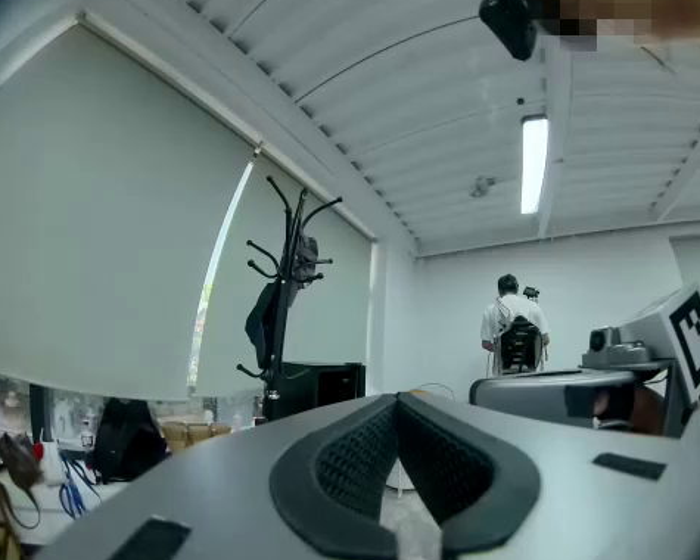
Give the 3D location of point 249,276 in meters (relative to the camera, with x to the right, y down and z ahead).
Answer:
(-0.696, -0.029, 1.529)

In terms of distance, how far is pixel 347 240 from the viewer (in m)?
2.51

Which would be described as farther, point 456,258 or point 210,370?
point 456,258

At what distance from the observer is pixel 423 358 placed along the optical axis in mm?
3055

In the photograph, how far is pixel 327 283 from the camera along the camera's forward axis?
7.089 ft

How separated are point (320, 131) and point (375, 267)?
64.44 inches

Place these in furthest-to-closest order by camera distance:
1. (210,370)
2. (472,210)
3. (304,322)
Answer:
(472,210), (304,322), (210,370)

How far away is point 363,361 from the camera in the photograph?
238.8cm

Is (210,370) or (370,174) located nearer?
(210,370)

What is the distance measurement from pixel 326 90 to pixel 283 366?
1.96m

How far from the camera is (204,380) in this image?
114.9 cm

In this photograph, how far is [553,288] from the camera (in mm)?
2226

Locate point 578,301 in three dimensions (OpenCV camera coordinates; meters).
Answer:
(2.937, 0.249, 1.951)

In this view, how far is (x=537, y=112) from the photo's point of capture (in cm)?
114.7

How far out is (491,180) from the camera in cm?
180.6

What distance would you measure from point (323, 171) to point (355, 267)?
108.3 cm

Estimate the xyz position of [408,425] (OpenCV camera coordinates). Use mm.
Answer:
(24, 64, 84)

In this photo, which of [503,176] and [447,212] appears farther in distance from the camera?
[447,212]

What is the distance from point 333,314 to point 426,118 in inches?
76.56

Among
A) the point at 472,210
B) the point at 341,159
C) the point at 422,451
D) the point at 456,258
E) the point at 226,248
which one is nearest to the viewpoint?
the point at 422,451

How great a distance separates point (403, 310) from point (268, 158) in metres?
2.33

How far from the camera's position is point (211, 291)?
4.250 ft

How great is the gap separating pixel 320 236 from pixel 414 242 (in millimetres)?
1885
